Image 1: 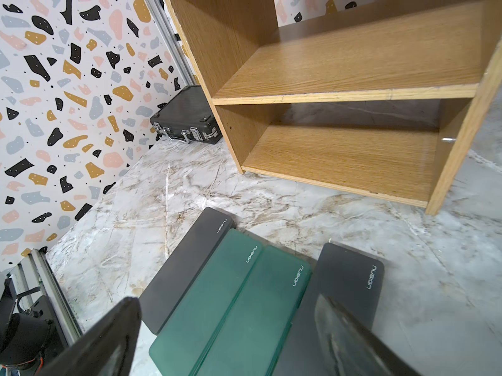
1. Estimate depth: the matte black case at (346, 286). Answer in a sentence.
I'd say 25.5 centimetres.
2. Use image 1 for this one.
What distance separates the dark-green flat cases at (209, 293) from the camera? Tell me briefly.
About 29.4 centimetres.
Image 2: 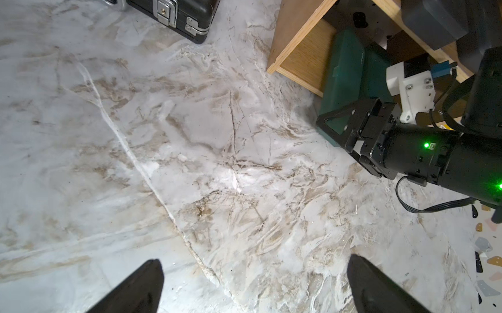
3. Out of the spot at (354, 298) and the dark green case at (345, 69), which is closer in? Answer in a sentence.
The spot at (354, 298) is closer to the camera.
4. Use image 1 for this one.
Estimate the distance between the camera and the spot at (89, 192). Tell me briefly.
Looks like 62.3 centimetres.
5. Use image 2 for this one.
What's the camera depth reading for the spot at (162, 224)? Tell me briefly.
23.2 centimetres.
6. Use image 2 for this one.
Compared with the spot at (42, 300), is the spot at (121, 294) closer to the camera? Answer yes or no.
Yes
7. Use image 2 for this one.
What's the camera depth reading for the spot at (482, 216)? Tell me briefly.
Depth: 56.0 centimetres.
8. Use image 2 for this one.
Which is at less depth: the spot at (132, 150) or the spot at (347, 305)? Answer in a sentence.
The spot at (132, 150) is the nearer one.
